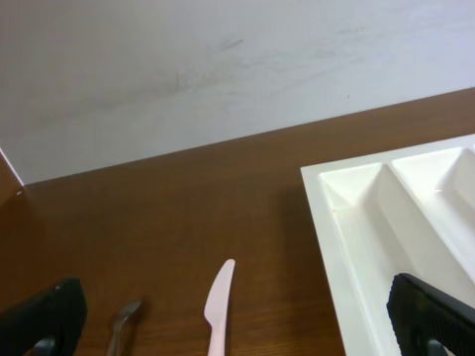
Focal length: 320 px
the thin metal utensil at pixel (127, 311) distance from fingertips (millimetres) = 257
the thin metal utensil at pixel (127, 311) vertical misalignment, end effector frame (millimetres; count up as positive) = -178
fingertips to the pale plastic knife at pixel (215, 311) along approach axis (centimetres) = 13.7
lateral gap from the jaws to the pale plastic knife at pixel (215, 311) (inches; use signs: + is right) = -0.9
